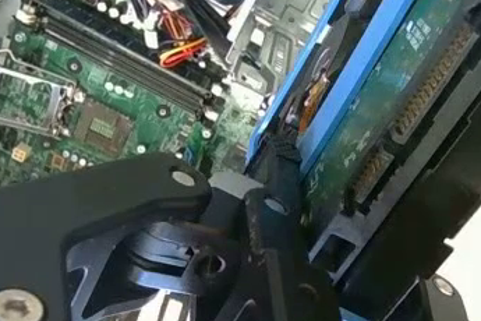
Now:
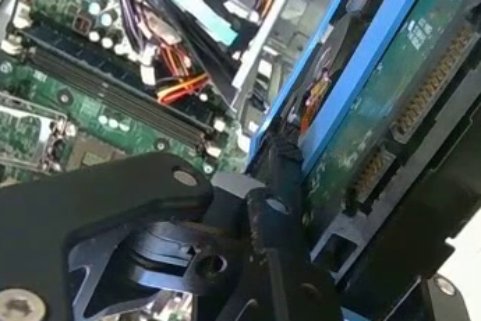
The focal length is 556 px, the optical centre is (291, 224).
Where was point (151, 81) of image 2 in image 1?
[154, 44]
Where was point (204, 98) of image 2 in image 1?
[202, 65]
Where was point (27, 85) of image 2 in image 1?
[39, 54]
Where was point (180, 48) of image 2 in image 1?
[181, 14]
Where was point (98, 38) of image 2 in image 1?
[105, 8]
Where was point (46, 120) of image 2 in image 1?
[57, 87]
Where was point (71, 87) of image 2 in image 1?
[80, 55]
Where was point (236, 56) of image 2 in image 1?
[231, 22]
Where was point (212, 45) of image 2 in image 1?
[211, 12]
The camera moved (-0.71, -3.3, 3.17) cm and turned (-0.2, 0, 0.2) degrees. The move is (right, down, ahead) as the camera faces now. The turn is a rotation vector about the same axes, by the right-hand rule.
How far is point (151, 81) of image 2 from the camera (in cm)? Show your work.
Same point in image 1: (154, 44)
Lens distortion: small
Corrected for the turn = (154, 44) rotated by (0.2, 0, -0.2) degrees = (153, 42)
Parallax in y = 42 - 81 = -39 px
Pixels from centre = 42 - 224 = -182 px
Depth = (focal length * move down - pixels from centre * move ahead) / parallax = (556 * (-3.3) - (-182) * 3.17) / (-39) = (-1834.8 - (-576.94)) / (-39) = -1257.86 / (-39) = 32.3 cm
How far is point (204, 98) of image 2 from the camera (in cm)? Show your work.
Same point in image 1: (202, 65)
Lens distortion: small
Corrected for the turn = (202, 65) rotated by (0.2, 0, -0.2) degrees = (201, 63)
Parallax in y = 63 - 98 = -35 px
Pixels from centre = 63 - 224 = -161 px
Depth = (focal length * move down - pixels from centre * move ahead) / parallax = (556 * (-3.3) - (-161) * 3.17) / (-35) = (-1834.8 - (-510.37)) / (-35) = -1324.43 / (-35) = 37.8 cm
